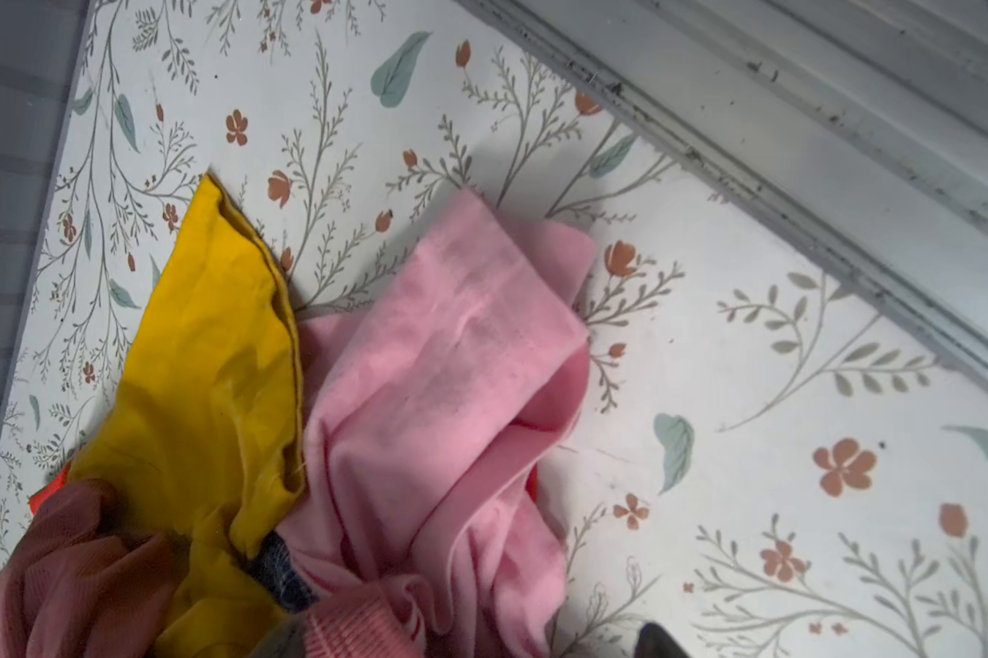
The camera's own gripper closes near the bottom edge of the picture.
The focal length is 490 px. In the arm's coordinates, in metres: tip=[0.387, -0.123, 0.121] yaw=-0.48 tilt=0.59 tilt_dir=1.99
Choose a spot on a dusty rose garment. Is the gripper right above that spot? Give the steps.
Dusty rose garment: at (448, 382)
Where the gripper would land: (594, 473)
Gap right in the image ≈ -0.043 m
Gap up in the image ≈ 0.036 m
Image right, in the arm's axes = (cos(yaw), sin(yaw)) = (cos(-0.48), sin(-0.48)) = (0.887, -0.462)
Image up, in the arm's axes = (-sin(yaw), cos(yaw)) = (0.462, 0.887)
Move = gap right · image right + gap up · image up = -0.043 · (0.887, -0.462) + 0.036 · (0.462, 0.887) = (-0.022, 0.052) m
Goal = tip + move = (0.387, -0.123) + (-0.022, 0.052) = (0.365, -0.071) m
Distance to move = √((-0.022)² + 0.052²) = 0.056 m
Lined up (within 0.02 m)? 0.056 ≥ 0.02, so no
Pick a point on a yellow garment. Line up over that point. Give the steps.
Yellow garment: at (195, 448)
Where the gripper would land: (594, 473)
Gap right in the image ≈ -0.226 m
Gap up in the image ≈ -0.015 m, after correcting for the viewing angle (in raw pixels, the point is above the landing spot)
Image right, in the arm's axes = (cos(yaw), sin(yaw)) = (cos(-0.48), sin(-0.48)) = (0.887, -0.462)
Image up, in the arm's axes = (-sin(yaw), cos(yaw)) = (0.462, 0.887)
Move = gap right · image right + gap up · image up = -0.226 · (0.887, -0.462) + (-0.015) · (0.462, 0.887) = (-0.207, 0.091) m
Goal = tip + move = (0.387, -0.123) + (-0.207, 0.091) = (0.180, -0.032) m
Distance to move = √((-0.207)² + 0.091²) = 0.226 m
Already lined up (within 0.02 m)? 0.226 ≥ 0.02, so no
